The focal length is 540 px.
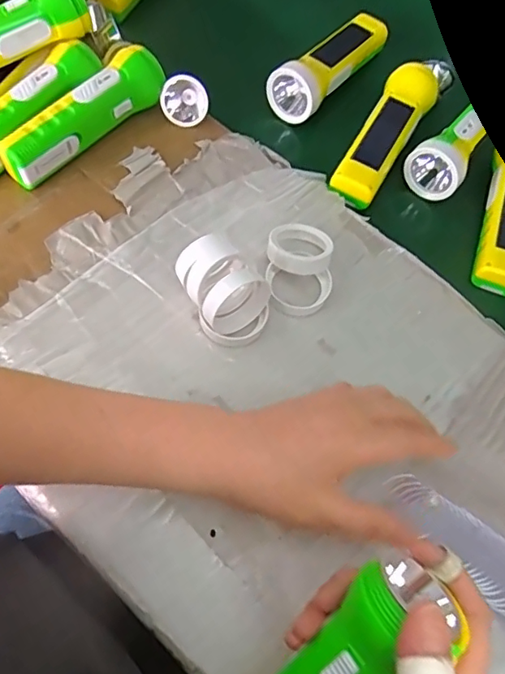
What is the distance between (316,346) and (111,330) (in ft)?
0.51

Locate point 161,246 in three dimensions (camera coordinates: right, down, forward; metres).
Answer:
(-0.075, -0.075, 0.443)

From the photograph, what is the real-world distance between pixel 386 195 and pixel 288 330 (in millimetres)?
188

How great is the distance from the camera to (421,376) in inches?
16.00

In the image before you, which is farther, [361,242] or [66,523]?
[361,242]

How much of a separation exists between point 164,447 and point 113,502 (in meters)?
0.09

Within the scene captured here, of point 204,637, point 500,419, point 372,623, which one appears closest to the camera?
point 372,623

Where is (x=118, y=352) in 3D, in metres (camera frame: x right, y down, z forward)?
(-0.099, 0.011, 0.398)

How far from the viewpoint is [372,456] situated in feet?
0.99

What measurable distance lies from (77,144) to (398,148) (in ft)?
0.90

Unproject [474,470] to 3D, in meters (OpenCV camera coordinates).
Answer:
(0.156, 0.094, 0.377)

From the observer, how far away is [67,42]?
455 millimetres

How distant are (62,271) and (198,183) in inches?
5.45

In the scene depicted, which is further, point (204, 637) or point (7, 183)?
point (7, 183)

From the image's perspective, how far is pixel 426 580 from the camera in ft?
0.81

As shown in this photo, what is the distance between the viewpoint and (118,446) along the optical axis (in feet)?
0.95

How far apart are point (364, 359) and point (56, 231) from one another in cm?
26.8

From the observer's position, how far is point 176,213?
455 millimetres

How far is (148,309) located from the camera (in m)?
0.42

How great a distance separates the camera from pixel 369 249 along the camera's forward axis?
45.1 cm

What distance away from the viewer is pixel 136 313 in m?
0.41

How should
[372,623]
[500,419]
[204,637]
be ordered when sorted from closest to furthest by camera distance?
[372,623] → [204,637] → [500,419]

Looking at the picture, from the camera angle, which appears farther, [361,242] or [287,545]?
[361,242]
